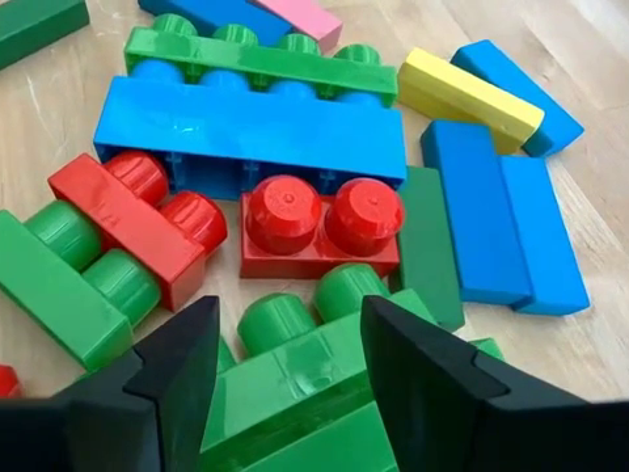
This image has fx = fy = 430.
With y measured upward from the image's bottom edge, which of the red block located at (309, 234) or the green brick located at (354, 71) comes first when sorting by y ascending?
the red block

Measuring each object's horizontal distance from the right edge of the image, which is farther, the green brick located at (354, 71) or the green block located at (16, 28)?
the green block

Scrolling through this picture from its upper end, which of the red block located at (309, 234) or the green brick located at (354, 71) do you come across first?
the green brick

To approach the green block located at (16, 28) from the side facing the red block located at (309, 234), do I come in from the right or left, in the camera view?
right

